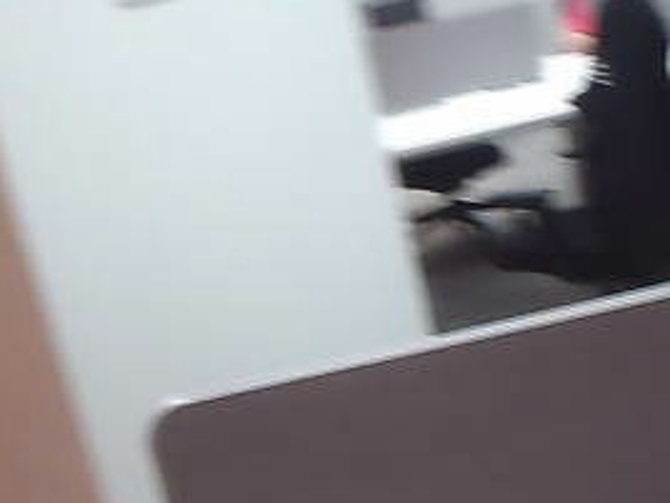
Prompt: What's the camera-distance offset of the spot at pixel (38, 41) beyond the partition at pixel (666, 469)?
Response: Roughly 1.09 m.

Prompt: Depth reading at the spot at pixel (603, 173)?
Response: Roughly 3.23 m.

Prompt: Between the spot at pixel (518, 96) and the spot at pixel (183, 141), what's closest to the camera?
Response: The spot at pixel (183, 141).

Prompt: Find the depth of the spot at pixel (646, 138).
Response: Roughly 3.16 m.

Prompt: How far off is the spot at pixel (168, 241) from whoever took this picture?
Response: Roughly 2.28 m.

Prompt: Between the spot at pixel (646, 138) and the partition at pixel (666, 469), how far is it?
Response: Roughly 2.35 m.

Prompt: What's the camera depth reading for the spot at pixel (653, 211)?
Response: Roughly 3.21 m.

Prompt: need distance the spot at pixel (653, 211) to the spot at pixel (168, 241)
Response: Roughly 1.56 m.

